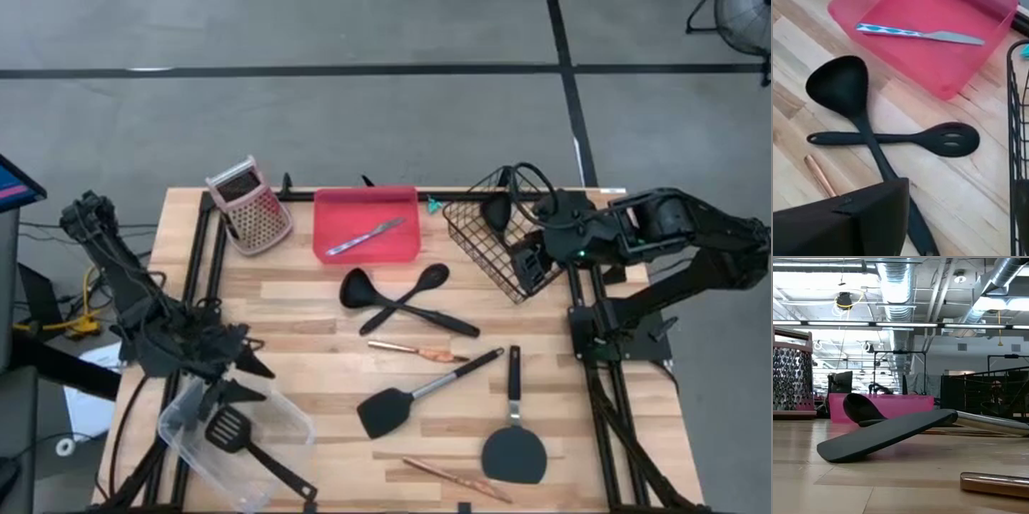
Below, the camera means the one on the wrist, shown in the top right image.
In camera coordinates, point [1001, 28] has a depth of 454 mm.
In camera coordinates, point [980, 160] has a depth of 438 mm.
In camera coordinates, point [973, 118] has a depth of 465 mm.
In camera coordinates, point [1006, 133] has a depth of 444 mm.
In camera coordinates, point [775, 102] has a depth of 557 mm.
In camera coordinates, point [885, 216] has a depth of 79 mm.
